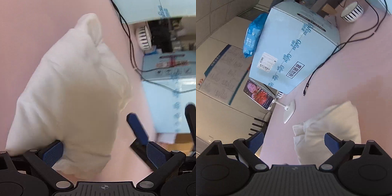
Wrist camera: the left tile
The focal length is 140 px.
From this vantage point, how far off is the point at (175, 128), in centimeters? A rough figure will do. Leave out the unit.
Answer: 66
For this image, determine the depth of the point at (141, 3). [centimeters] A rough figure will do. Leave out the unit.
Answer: 32
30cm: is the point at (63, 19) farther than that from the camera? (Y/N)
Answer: N.
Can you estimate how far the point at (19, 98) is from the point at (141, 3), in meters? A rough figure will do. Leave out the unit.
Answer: 0.39
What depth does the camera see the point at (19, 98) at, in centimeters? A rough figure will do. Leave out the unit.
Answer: 12
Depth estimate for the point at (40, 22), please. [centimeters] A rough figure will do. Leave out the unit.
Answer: 15
